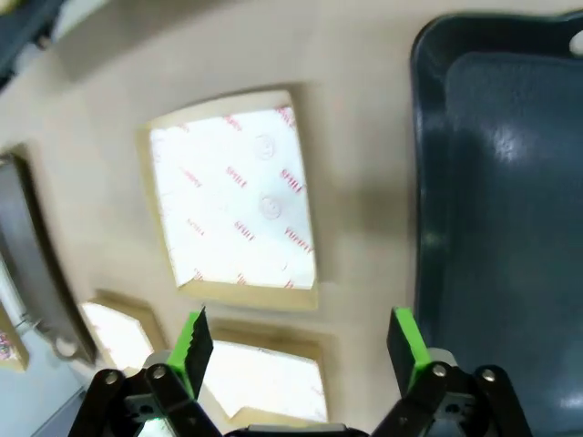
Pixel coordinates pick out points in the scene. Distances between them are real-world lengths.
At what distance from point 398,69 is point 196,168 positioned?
161mm

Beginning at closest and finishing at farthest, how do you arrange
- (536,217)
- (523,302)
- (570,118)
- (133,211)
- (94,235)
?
(570,118) → (536,217) → (523,302) → (133,211) → (94,235)

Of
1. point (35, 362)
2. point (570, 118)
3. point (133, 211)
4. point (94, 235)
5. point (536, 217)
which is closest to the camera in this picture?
point (570, 118)

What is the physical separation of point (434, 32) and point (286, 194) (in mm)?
138

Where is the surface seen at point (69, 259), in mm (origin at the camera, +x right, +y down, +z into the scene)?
(-313, 47, 382)

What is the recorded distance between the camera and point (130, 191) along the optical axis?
0.918 feet

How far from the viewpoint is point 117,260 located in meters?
0.331

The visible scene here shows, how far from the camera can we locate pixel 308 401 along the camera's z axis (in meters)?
0.295

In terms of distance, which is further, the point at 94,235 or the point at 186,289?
the point at 94,235

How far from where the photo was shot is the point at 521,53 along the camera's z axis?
0.136m

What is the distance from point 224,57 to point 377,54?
0.102 meters

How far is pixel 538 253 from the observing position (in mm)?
174

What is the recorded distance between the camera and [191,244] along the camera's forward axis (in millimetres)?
275

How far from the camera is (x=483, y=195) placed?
0.176m

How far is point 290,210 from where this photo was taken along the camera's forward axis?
0.228m

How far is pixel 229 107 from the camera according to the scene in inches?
8.21

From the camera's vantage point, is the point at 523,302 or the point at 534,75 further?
the point at 523,302

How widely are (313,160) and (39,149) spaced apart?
0.360m

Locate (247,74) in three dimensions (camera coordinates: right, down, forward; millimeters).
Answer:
(-32, -100, 201)

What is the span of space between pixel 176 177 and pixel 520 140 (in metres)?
0.247

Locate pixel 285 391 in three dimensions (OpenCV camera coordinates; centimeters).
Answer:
(-1.0, 16.4, 29.9)

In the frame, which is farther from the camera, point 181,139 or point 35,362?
point 35,362

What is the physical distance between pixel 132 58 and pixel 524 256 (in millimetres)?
327
